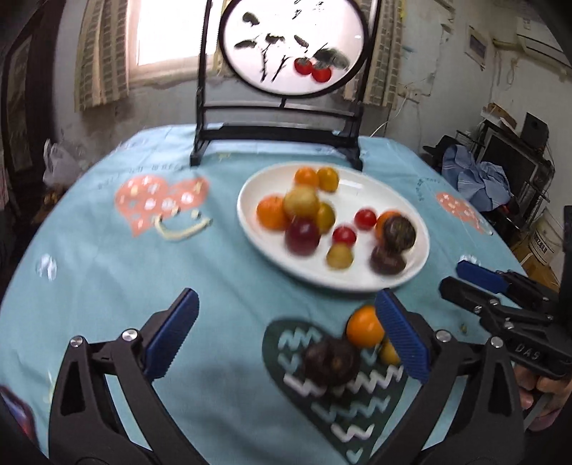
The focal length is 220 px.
**Question:** Checking: how far is the dark fruit at [331, 361] from my camera right now? Roughly is fine.
**Answer:** Maybe 14 centimetres.

**Question:** What's the distance to the orange fruit at [365, 327] from the camera position? Roughly is fine.
**Answer:** Maybe 15 centimetres.

**Question:** The round painted screen at [293, 47] vs the white oval plate at [361, 277]: is the first one nearer the camera?
**Answer:** no

**Question:** Check the photo: how much farther is the surface at [133, 87] than the blue tablecloth at [107, 286]? Roughly is fine.
**Answer:** I'd say 56 centimetres.

**Question:** Estimate the distance between the camera and the small yellow fruit at [388, 352]. Roughly is fine.
**Answer:** I'd estimate 15 centimetres.

**Question:** Please tell me the depth of the surface at [304, 178] as seen from the camera. Roughly is fine.
**Answer:** 32 centimetres, roughly.

**Question:** What depth does the camera see the surface at [301, 343] at? Roughly is fine.
**Answer:** About 17 centimetres.

